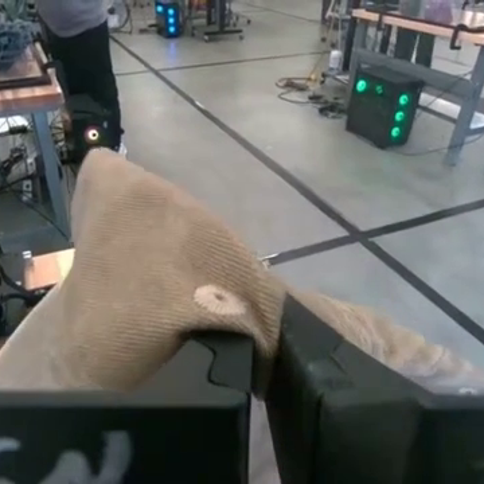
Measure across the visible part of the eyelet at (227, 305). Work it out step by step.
Real span ≈ 1.1 cm
Endpoints: (195, 289), (245, 314)
Span in the image = √((245 - 195)² + (314 - 289)²) = 56 px
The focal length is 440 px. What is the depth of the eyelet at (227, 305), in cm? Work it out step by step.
Distance = focal length × real span / span in the image = 440 × 1.1 / 56 = 8.6 cm
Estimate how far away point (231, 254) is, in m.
0.09
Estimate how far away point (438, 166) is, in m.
3.15
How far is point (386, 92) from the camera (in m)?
3.35
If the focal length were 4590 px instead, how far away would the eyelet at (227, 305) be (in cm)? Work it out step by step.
Distance = focal length × real span / span in the image = 4590 × 1.1 / 56 = 90.2 cm
